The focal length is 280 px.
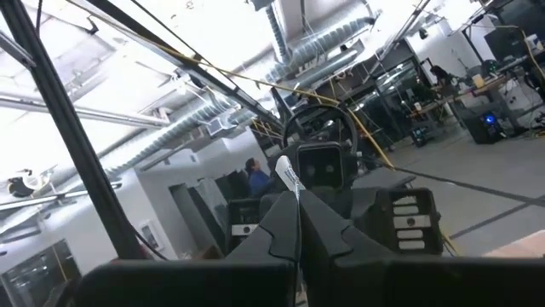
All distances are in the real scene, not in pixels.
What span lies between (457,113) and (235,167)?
12.842 ft

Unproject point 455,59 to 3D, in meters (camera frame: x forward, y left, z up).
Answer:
(4.751, -3.225, 1.668)

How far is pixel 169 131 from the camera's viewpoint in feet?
15.098

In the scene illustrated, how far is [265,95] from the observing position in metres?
4.727

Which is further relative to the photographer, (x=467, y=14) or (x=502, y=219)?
(x=467, y=14)

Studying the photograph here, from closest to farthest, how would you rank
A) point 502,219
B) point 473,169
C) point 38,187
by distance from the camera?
point 502,219
point 473,169
point 38,187

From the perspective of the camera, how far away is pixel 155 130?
455.6cm

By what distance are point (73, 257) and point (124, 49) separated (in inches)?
146.14

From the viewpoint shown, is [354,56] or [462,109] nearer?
[462,109]

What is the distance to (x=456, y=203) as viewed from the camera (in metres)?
2.878

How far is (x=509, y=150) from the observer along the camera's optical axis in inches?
135.95

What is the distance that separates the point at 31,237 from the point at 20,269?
1.636 feet

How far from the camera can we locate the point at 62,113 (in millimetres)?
551

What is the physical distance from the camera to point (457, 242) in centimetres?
222.0

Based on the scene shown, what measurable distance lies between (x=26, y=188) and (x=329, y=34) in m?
5.141

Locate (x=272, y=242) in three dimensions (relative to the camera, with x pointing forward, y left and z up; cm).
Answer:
(6.4, -0.1, -2.0)

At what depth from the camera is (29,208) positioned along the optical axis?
4.192 m
